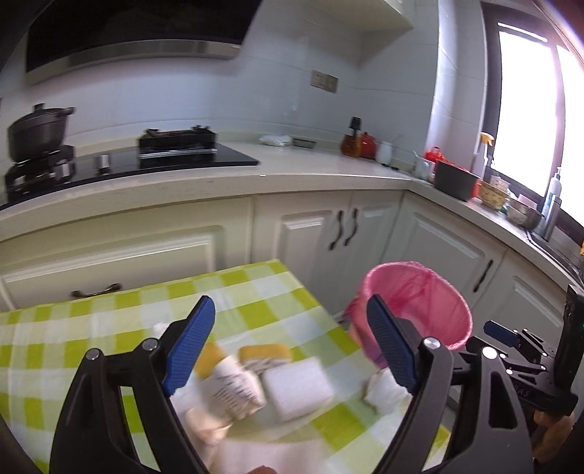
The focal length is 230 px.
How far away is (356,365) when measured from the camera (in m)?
0.299

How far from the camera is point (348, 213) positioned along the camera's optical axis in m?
0.641

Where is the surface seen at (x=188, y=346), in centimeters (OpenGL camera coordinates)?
(-4.3, -4.5, -8.0)

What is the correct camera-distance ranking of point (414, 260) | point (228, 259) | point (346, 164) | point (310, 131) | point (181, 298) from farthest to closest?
point (310, 131) > point (414, 260) > point (346, 164) > point (228, 259) > point (181, 298)

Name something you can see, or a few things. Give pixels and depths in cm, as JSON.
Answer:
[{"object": "table", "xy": [110, 321], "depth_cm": 27.5}]

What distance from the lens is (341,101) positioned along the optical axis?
41.96 inches

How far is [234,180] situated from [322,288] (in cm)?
51.8

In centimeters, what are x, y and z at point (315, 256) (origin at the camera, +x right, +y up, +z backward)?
(7.3, -4.7, -65.4)

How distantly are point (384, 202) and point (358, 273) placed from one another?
303mm

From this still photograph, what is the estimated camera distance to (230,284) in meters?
0.425

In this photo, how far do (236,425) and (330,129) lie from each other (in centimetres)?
129.0

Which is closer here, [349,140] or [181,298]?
[181,298]

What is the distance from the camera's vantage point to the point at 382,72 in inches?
34.74

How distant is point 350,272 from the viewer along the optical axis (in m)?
0.819

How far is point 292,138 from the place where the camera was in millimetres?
1044

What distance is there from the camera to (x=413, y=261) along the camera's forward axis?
2.547ft

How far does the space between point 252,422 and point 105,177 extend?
1.468 feet

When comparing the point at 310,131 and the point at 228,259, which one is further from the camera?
the point at 310,131
